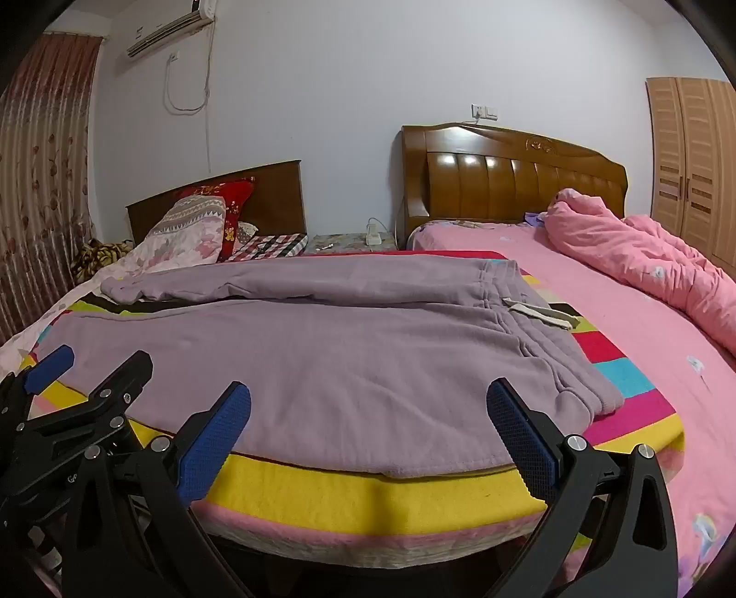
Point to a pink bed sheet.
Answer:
(644,331)

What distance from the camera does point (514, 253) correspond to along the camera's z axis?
96.0 centimetres

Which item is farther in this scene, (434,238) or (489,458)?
(434,238)

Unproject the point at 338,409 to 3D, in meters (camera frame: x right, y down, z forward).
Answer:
(-0.025, 0.085, 0.222)

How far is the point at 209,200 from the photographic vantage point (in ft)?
4.223

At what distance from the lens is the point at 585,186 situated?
1.404 meters

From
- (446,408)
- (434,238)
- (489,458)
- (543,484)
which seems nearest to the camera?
(543,484)

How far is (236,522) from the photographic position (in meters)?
0.130

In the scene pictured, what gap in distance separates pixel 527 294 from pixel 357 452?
35.6cm

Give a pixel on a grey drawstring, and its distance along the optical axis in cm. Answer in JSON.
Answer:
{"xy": [538, 313], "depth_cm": 32.8}

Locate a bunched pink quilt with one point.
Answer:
[644,262]

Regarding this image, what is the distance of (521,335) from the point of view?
29.7 cm

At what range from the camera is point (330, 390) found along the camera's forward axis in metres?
0.243

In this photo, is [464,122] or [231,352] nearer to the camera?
[231,352]

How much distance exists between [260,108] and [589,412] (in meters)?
2.016

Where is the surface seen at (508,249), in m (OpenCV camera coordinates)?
(0.541, -0.220, 1.003)

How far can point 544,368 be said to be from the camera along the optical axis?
0.230 metres

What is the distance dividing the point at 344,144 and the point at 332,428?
1.696m

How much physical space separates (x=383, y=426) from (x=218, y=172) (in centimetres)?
196.6

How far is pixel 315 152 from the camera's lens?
60.41 inches
